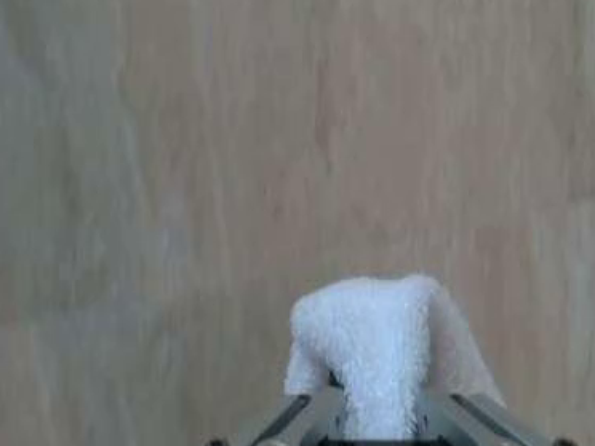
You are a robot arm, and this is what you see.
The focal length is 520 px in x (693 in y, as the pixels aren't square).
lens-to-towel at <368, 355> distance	18.9cm.
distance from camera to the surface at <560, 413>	41.9cm.
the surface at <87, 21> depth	37.2cm.
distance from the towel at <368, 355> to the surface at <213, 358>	24.4cm.
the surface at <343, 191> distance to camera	39.2cm.
